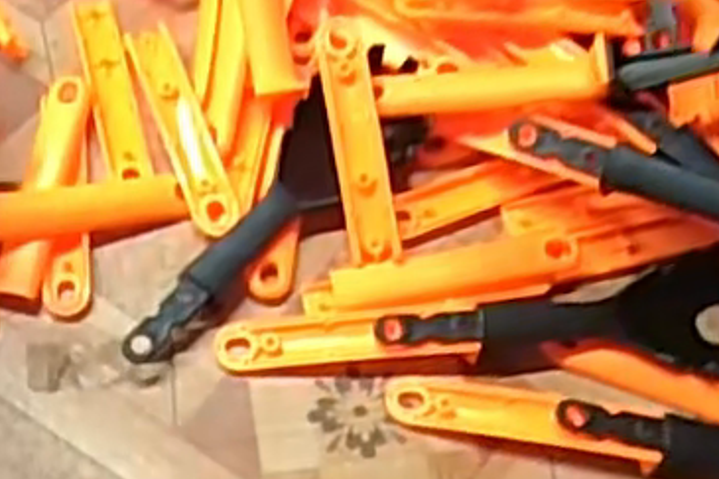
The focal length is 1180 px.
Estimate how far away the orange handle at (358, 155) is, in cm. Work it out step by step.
Endpoints: (335, 18), (379, 263)
Physical size ≈ 7.5 cm
Size in pixels = sqrt((379 - 335)^2 + (263 - 18)^2) = 249 px
Depth = focal length * physical size / size in pixels = 1180 * 7.5 / 249 = 35.5 cm
